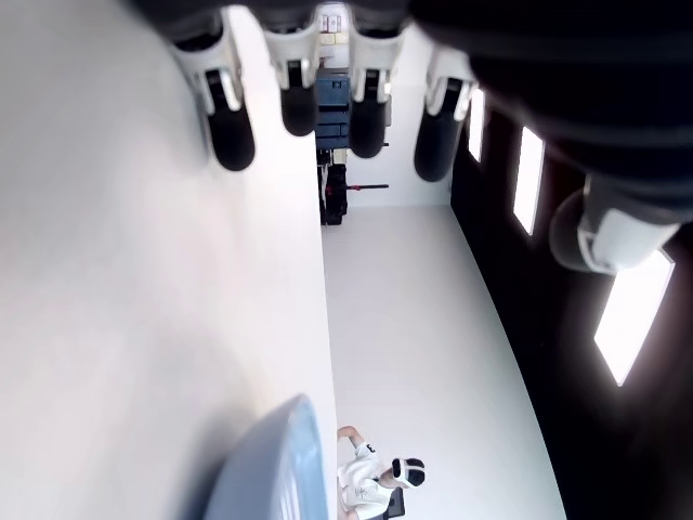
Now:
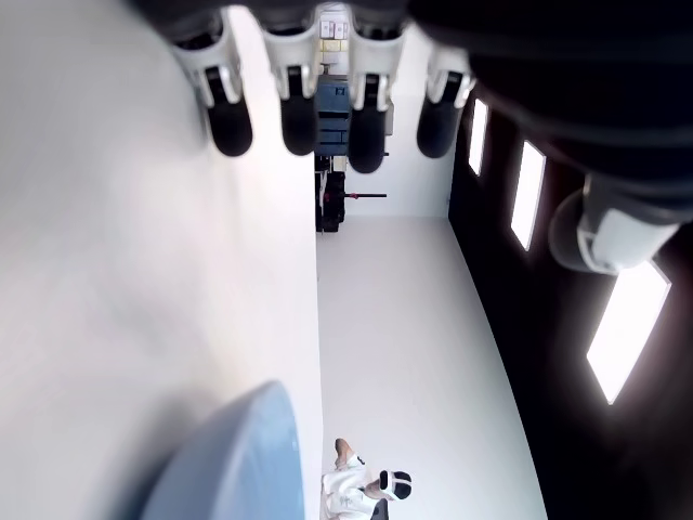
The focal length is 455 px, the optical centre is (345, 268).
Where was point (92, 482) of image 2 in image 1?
[162, 499]
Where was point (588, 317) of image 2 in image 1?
[594, 300]
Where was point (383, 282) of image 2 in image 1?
[390, 272]
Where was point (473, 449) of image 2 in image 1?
[486, 435]
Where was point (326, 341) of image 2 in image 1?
[335, 334]
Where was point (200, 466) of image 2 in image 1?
[252, 477]
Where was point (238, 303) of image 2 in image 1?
[260, 322]
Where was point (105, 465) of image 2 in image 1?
[171, 483]
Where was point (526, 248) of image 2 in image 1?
[530, 233]
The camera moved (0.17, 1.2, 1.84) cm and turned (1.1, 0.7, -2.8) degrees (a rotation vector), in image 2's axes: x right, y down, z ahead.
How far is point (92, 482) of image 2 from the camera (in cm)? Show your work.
Match in image 1: (162, 499)
Lens distortion: too large to triangulate
Depth by eye ≈ 6.3 cm
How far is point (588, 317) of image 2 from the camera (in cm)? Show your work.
Match in image 1: (594, 300)
Lens distortion: too large to triangulate
Depth by eye ≈ 243.0 cm
